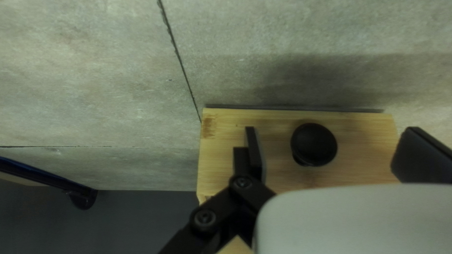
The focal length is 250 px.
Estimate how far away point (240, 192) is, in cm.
10.4
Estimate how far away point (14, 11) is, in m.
0.13
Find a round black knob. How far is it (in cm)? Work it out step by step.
Pixel: (313, 143)
Edge pixels: (290, 144), (337, 144)
Apparent size = 337 - 290 = 47 px
Real size ≈ 3.1 cm
Distance = focal length * real size / apparent size = 250 * 3.1 / 47 = 16.5 cm
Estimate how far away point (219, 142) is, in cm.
19.0
